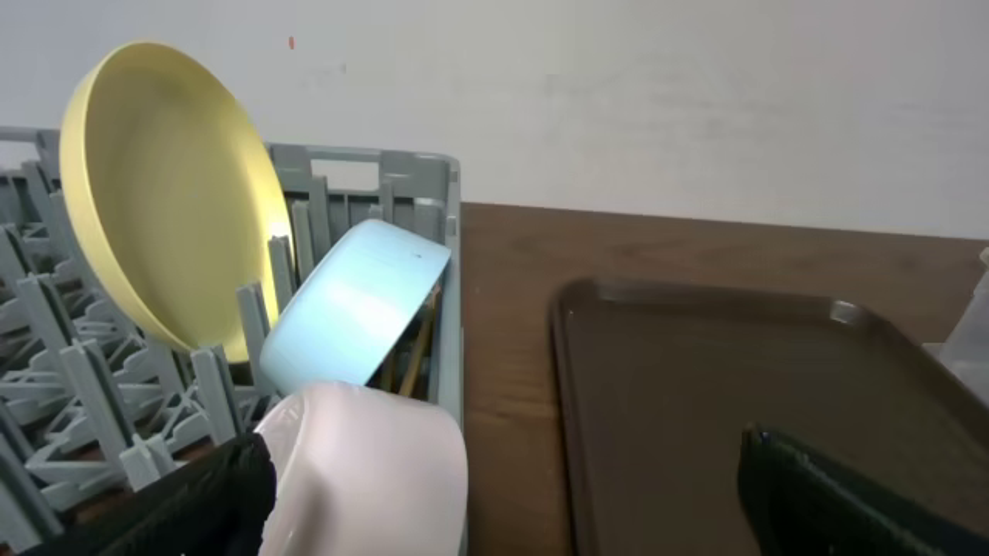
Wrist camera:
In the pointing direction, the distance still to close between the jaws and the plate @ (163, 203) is 8in.
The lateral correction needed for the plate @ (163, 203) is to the left.
